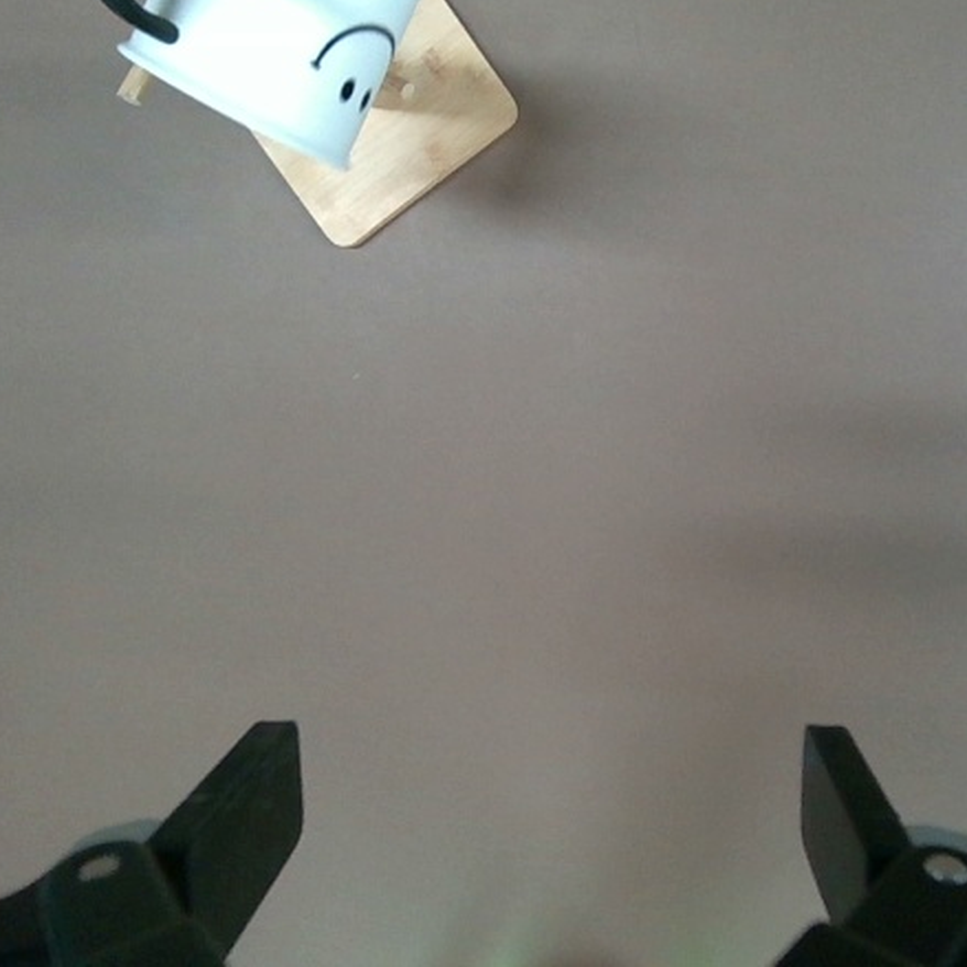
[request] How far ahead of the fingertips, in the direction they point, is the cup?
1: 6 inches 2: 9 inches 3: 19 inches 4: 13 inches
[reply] 1: 6 inches
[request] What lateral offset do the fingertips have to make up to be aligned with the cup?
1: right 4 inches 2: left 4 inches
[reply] 2: left 4 inches
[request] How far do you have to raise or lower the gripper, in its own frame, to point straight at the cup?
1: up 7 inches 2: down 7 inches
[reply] 1: up 7 inches
